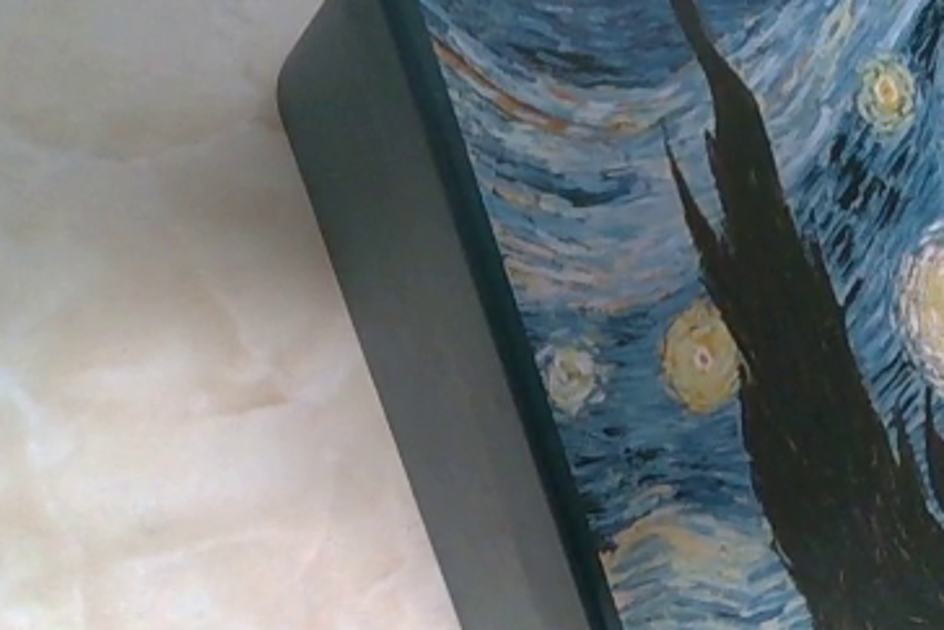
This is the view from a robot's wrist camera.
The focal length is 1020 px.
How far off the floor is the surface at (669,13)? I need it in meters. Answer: About 0.076 m
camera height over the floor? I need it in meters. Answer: About 0.171 m
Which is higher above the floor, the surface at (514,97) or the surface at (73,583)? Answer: The surface at (514,97)
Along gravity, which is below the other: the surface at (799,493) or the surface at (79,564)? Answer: The surface at (79,564)
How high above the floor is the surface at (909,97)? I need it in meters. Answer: About 0.076 m
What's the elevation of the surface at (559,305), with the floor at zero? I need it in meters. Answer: About 0.075 m
